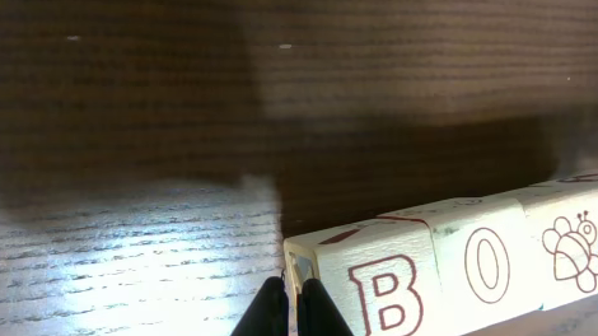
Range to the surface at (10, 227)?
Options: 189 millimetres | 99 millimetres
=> 99 millimetres
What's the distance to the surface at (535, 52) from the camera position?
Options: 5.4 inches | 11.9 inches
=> 5.4 inches
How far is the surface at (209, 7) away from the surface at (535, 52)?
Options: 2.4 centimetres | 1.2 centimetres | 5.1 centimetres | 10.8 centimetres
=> 10.8 centimetres
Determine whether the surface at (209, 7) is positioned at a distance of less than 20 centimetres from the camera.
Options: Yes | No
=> Yes
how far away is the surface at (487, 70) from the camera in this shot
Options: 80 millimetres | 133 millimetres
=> 133 millimetres
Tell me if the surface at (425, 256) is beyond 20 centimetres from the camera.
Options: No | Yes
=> No
